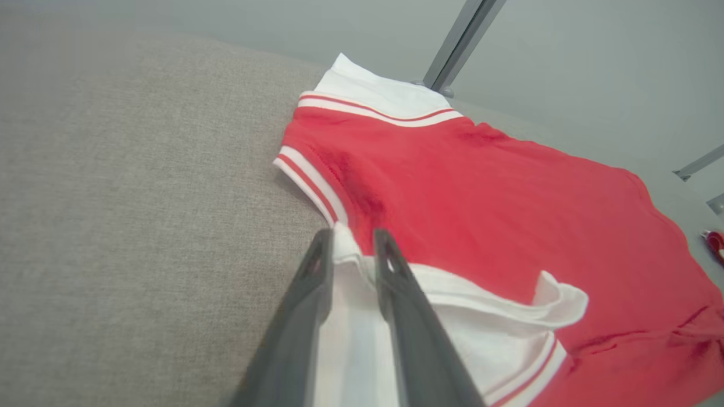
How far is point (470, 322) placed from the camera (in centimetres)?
14.3

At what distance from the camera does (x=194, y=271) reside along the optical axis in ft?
0.43

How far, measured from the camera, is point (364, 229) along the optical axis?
163 mm

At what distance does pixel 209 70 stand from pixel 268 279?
18.3 centimetres

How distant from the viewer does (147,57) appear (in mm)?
213

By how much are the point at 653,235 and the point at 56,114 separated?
19.58 inches

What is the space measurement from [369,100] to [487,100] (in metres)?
0.54

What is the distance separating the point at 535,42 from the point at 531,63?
0.04 m

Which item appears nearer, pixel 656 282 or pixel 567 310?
pixel 567 310

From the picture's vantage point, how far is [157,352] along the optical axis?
0.353 feet

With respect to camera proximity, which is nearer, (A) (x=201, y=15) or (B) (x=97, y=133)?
(B) (x=97, y=133)

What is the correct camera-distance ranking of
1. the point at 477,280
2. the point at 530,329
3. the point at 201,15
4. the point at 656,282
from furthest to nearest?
the point at 201,15
the point at 656,282
the point at 477,280
the point at 530,329

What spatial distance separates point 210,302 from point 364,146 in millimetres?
134

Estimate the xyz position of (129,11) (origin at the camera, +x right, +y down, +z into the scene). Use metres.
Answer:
(-0.378, -0.314, 0.451)

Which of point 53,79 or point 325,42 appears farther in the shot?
point 325,42

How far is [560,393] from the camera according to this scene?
139mm

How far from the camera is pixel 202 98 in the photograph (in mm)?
201

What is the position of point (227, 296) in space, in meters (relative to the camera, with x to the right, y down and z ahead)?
(-0.062, 0.043, 0.128)

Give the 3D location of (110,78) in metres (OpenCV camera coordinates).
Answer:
(-0.171, -0.085, 0.188)

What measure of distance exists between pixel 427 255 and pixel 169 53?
9.83 inches

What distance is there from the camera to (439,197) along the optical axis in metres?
0.20

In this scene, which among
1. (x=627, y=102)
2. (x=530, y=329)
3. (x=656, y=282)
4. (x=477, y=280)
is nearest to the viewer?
(x=530, y=329)

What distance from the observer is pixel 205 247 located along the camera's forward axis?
0.452 ft
